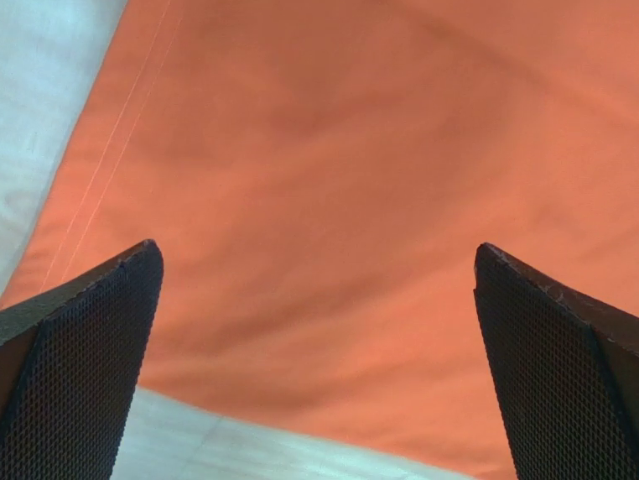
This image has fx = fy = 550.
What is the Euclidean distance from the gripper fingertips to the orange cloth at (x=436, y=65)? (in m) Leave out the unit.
0.107
